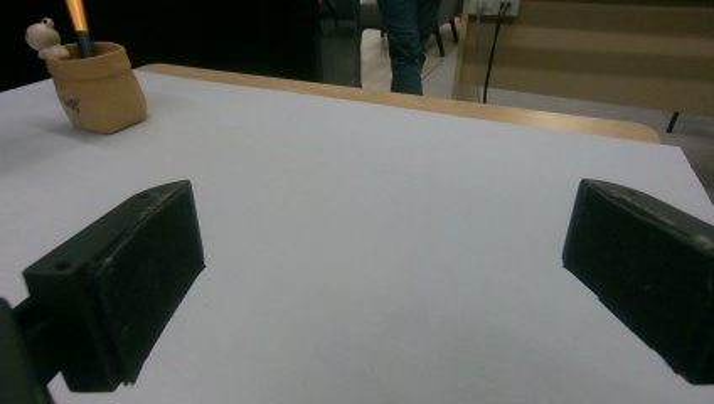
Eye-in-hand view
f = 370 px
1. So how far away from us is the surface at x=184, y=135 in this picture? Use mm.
Around 380 mm.
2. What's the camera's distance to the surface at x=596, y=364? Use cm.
Its depth is about 16.6 cm.
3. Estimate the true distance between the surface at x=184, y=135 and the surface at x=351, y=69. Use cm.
The distance is about 183.4 cm.
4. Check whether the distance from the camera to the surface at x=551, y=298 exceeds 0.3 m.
nope
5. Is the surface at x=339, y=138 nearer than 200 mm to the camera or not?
nope
